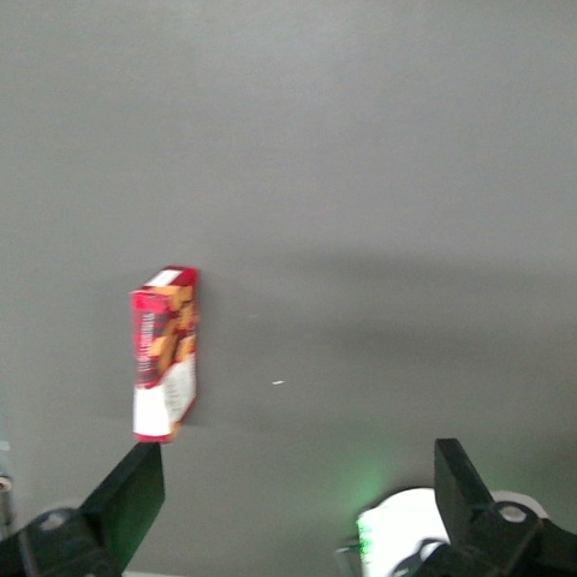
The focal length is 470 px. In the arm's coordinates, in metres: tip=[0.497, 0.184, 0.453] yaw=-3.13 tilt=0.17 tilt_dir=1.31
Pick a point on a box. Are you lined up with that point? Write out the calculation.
Box: pixel (164, 307)
Going straight down, the gripper lands at: (333, 218)
Gap right in the picture ≈ -0.192 m
Gap up in the picture ≈ -0.083 m
Picture right, in the arm's axes = (cos(yaw), sin(yaw)) = (cos(-3.13), sin(-3.13)) = (-1.000, -0.012)
Picture up, in the arm's axes = (-sin(yaw), cos(yaw)) = (0.012, -1.000)
Move = gap right * picture right + gap up * picture up = -0.192 * (-1.000, -0.012) + (-0.083) * (0.012, -1.000) = (0.191, 0.085) m
New position = tip + move = (0.497, 0.184) + (0.191, 0.085) = (0.688, 0.269) m
Length of the move = sqrt(0.191^2 + 0.085^2) = 0.209 m
Lined up (within 0.02 m)? 0.209 >= 0.02, so no
